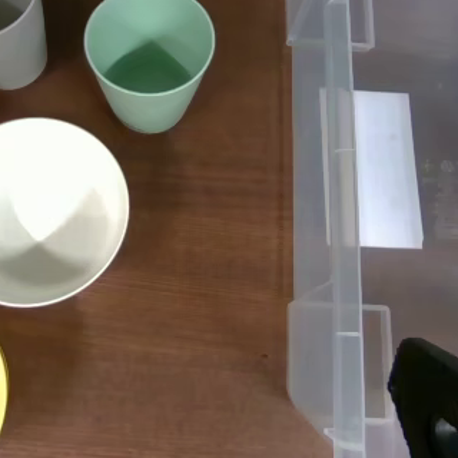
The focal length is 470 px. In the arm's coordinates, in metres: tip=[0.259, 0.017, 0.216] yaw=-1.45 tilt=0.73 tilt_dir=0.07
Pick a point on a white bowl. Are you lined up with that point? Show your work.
White bowl: at (33, 199)
Going straight down, the gripper lands at: (157, 342)
Error right in the image ≈ -0.090 m
Error up in the image ≈ 0.098 m
Image right, in the arm's axes = (cos(yaw), sin(yaw)) = (cos(-1.45), sin(-1.45)) = (0.121, -0.993)
Image up, in the arm's axes = (-sin(yaw), cos(yaw)) = (0.993, 0.121)
Move = error right · image right + error up · image up = -0.090 · (0.121, -0.993) + 0.098 · (0.993, 0.121) = (0.086, 0.101) m
Goal = tip + move = (0.259, 0.017) + (0.086, 0.101) = (0.345, 0.118) m
Length of the move = √(0.086² + 0.101²) = 0.133 m
Lined up (within 0.02 m)? 0.133 ≥ 0.02, so no
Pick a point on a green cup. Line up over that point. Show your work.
Green cup: at (150, 35)
Going straight down, the gripper lands at: (157, 342)
Error right in the image ≈ -0.009 m
Error up in the image ≈ 0.210 m
Image right, in the arm's axes = (cos(yaw), sin(yaw)) = (cos(-1.45), sin(-1.45)) = (0.121, -0.993)
Image up, in the arm's axes = (-sin(yaw), cos(yaw)) = (0.993, 0.121)
Move = error right · image right + error up · image up = -0.009 · (0.121, -0.993) + 0.210 · (0.993, 0.121) = (0.207, 0.034) m
Goal = tip + move = (0.259, 0.017) + (0.207, 0.034) = (0.466, 0.051) m
Length of the move = √(0.207² + 0.034²) = 0.210 m
Already lined up (within 0.02 m)? 0.210 ≥ 0.02, so no
